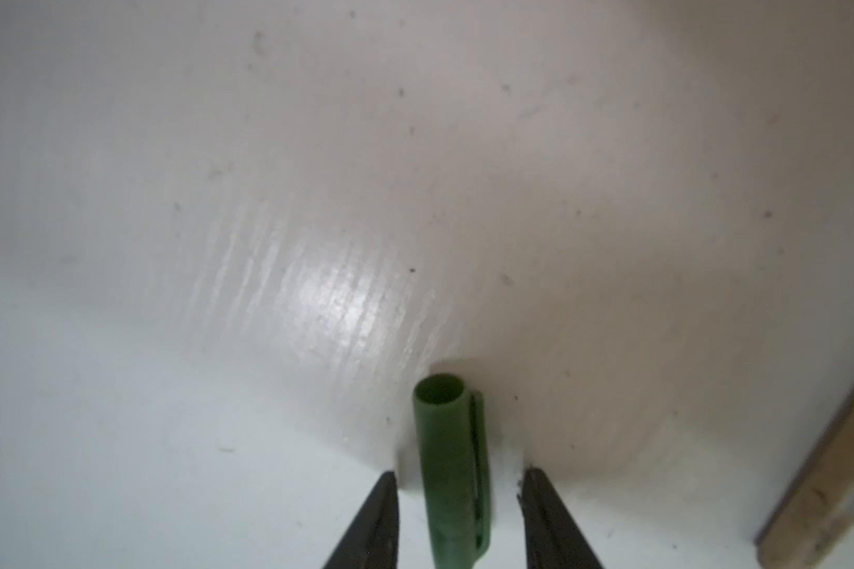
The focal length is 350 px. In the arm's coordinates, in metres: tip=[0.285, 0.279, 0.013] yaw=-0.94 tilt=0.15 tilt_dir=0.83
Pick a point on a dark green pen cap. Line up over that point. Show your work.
Dark green pen cap: at (447, 448)
Where the gripper would land: (457, 491)
Gap right in the picture ≈ -0.002 m
Gap up in the picture ≈ 0.020 m
Picture right, in the arm's axes = (cos(yaw), sin(yaw)) = (cos(-0.94), sin(-0.94)) = (0.590, -0.808)
Picture up, in the arm's axes = (-sin(yaw), cos(yaw)) = (0.808, 0.590)
Move = gap right × picture right + gap up × picture up = -0.002 × (0.590, -0.808) + 0.020 × (0.808, 0.590) = (0.015, 0.013) m
Goal = tip + move = (0.285, 0.279) + (0.015, 0.013) = (0.300, 0.292) m
Length of the move = √(0.015² + 0.013²) = 0.01985 m
Lined up before moving (within 0.02 m)? 0.01985 < 0.02, so yes
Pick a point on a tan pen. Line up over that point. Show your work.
Tan pen: at (842, 463)
Where the gripper would land: (457, 491)
Gap right in the picture ≈ 0.093 m
Gap up in the picture ≈ 0.014 m
Picture right, in the arm's axes = (cos(yaw), sin(yaw)) = (cos(-0.94), sin(-0.94)) = (0.590, -0.808)
Picture up, in the arm's axes = (-sin(yaw), cos(yaw)) = (0.808, 0.590)
Move = gap right × picture right + gap up × picture up = 0.093 × (0.590, -0.808) + 0.014 × (0.808, 0.590) = (0.066, -0.067) m
Goal = tip + move = (0.285, 0.279) + (0.066, -0.067) = (0.351, 0.212) m
Length of the move = √(0.066² + (-0.067)²) = 0.094 m
Lined up before moving (within 0.02 m)? 0.094 ≥ 0.02, so no
